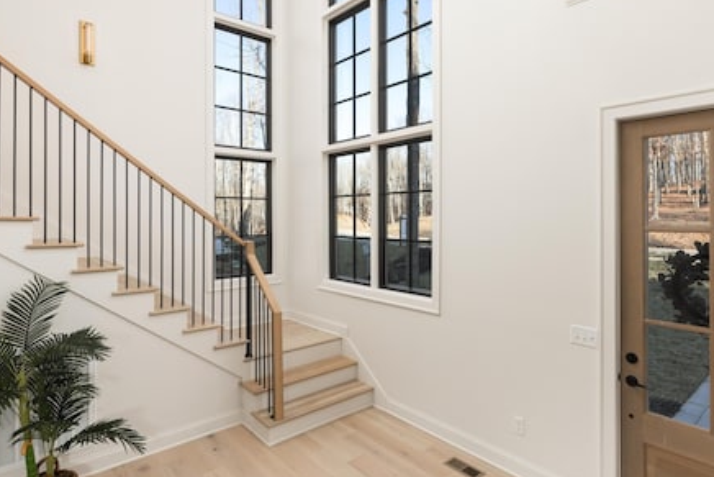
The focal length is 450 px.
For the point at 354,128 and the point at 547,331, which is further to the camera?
the point at 354,128

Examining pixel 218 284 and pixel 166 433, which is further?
pixel 218 284

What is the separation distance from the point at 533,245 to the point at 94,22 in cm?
422

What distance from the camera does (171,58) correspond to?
14.7 feet

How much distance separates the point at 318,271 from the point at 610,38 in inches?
133

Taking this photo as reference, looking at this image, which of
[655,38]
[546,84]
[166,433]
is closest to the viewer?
[655,38]

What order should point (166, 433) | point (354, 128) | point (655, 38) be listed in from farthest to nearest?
point (354, 128), point (166, 433), point (655, 38)

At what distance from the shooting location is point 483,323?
127 inches

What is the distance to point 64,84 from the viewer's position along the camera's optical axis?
4002 millimetres

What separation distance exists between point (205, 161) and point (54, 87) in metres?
1.38

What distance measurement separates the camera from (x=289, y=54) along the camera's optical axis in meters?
5.26

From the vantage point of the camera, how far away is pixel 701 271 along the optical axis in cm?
227

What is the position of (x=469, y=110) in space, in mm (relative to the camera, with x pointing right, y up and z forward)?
(835, 947, 3276)

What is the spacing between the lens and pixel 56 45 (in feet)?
13.0

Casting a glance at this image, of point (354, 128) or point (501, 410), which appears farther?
point (354, 128)

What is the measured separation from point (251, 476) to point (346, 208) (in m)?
2.59

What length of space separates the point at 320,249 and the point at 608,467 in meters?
3.19

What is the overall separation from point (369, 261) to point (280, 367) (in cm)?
140

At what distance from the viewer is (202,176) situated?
4.70 metres

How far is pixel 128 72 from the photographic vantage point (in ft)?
14.1

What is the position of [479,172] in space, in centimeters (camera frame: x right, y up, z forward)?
(89, 48, 322)

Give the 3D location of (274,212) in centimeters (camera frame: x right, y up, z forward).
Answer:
(-96, 31, 530)

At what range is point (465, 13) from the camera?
326 centimetres
